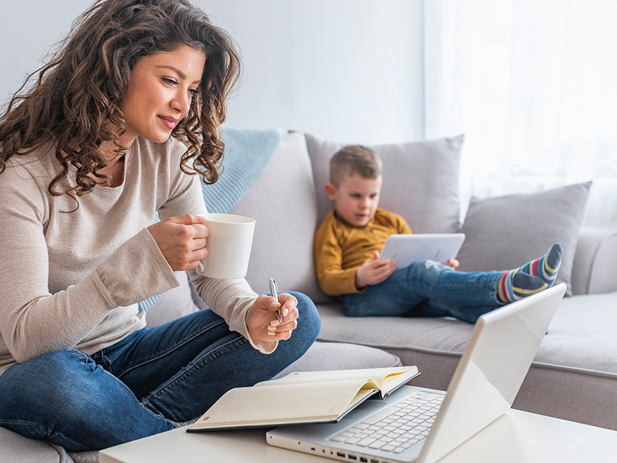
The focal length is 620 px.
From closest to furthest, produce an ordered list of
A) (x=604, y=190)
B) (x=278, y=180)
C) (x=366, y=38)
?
(x=278, y=180)
(x=604, y=190)
(x=366, y=38)

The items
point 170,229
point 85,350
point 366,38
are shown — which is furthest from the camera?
point 366,38

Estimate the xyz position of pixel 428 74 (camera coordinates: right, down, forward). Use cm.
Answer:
(55, -72, 280)

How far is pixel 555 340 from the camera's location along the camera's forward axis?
1.34m

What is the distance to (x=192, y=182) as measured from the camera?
124 centimetres

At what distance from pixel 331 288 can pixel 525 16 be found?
142 centimetres

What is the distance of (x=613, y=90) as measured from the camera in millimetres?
2179

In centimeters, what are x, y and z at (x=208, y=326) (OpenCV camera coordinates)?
(-18, 17, 113)

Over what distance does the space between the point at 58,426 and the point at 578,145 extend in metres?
2.06

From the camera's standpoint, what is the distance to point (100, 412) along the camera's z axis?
0.86m

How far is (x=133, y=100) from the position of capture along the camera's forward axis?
1048 millimetres

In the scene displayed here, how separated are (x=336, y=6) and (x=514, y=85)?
796mm

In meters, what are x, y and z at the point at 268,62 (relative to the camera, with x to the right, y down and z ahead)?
(-0.15, -0.63, 2.30)

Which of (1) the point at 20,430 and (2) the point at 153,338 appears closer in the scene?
(1) the point at 20,430

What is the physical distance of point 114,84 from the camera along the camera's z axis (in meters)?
1.02

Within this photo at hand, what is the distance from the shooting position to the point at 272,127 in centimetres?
233

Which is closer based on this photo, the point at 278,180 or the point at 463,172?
the point at 278,180

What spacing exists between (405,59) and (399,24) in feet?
0.51

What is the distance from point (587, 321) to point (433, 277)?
1.30ft

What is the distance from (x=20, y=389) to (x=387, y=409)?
511mm

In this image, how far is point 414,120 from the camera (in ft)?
9.34

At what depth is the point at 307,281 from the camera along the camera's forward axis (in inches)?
73.6

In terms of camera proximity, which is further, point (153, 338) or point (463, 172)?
point (463, 172)
